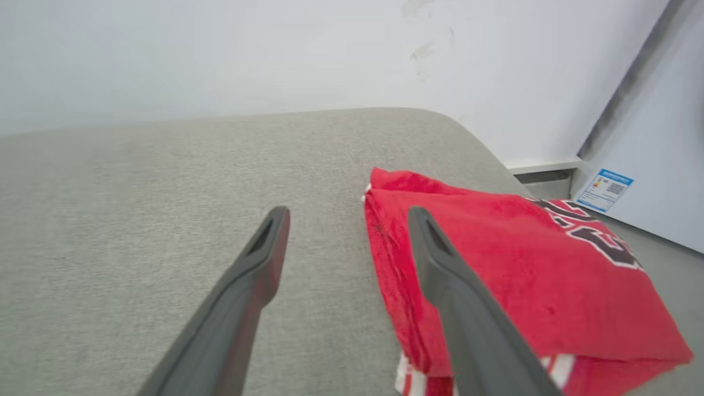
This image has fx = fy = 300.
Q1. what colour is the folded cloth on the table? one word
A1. Red

Q2. If I'm looking through this camera, how far away is the surface at [663, 11]? I need it in centimetres.
A2. 60.5

Q3. Estimate depth: the blue label located at [605, 189]. I need it in centimetres.
A3. 71.8

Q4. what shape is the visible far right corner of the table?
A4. It's rounded.

Q5. The surface at [577, 353] from the blue label located at [605, 189], distance? I need it in centimetres.
A5. 74.8

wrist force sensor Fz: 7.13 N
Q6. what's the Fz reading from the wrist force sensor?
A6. 7.13 N

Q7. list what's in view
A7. A folded piece of fabric with dark lettering, a tabletop, two gripper fingers, a wall and a white surface with a label on it.

